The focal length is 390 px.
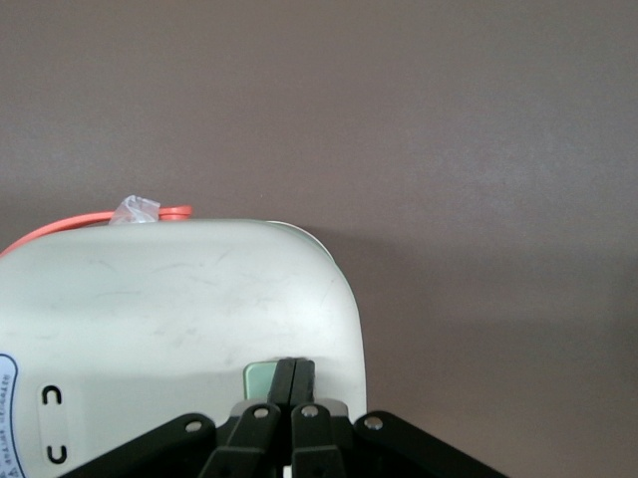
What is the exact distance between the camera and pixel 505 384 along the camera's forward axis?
1.140 feet

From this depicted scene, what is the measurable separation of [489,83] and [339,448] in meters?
0.333

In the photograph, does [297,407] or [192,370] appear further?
[192,370]

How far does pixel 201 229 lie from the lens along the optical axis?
0.566ft

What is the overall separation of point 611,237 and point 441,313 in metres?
0.166

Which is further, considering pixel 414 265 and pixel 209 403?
pixel 414 265

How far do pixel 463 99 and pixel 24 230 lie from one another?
401 mm

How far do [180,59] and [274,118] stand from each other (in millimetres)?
94

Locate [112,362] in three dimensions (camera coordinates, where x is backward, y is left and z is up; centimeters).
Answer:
(-15.9, 8.8, -5.1)

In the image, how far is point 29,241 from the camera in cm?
17.6

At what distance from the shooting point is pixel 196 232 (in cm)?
17.1

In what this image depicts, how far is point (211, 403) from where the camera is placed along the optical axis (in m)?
0.161

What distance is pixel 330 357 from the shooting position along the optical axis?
0.164 metres

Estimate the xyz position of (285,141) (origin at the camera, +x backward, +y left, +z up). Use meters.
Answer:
(-0.332, 0.033, 0.085)

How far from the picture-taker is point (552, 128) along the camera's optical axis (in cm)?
33.2

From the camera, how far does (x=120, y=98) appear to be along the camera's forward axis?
328 millimetres

